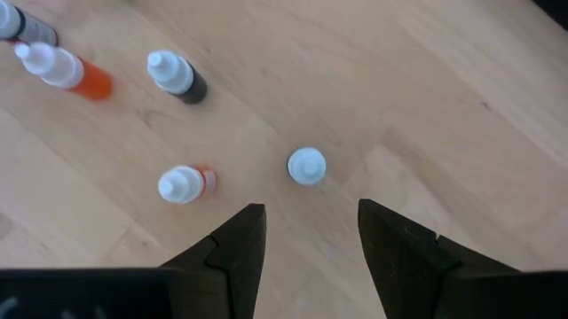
the white-capped bottle at (306,160) forward separation from the jaw tips along the gripper's pointing direction (mm) = 20
gripper tip distance to the small bottle at (64,71) (mm) = 130
horizontal and vertical fingertip correction for the white-capped bottle at (306,160) (mm; use signs: + is left and up) = (1, 13)
